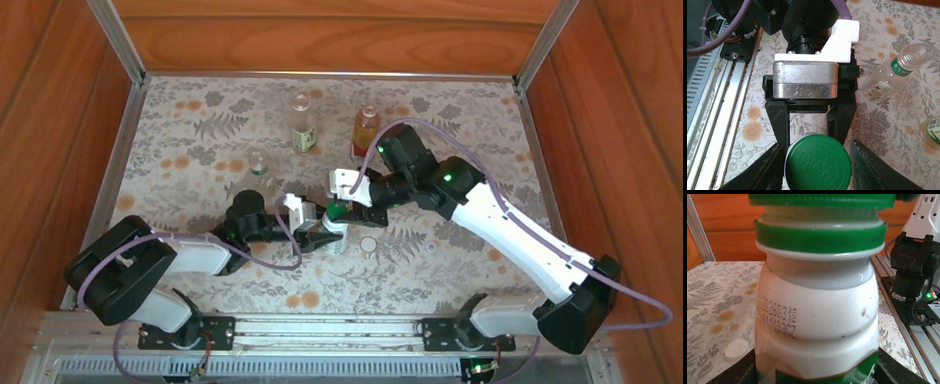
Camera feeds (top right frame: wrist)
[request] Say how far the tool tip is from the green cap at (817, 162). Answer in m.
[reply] Looks like 0.009 metres.
